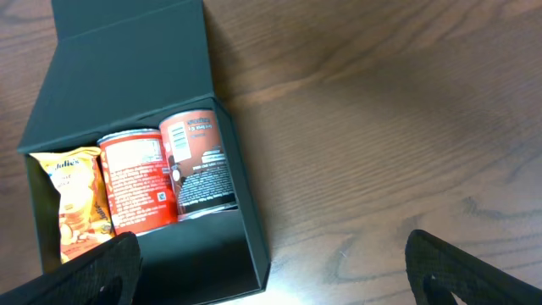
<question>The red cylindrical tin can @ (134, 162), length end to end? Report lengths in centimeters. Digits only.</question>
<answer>10.0</answer>
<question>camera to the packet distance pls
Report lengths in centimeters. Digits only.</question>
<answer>26.1</answer>
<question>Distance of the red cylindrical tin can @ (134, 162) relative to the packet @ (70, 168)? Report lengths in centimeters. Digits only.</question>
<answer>5.9</answer>
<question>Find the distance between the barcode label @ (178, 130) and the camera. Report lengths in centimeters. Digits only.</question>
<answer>26.6</answer>
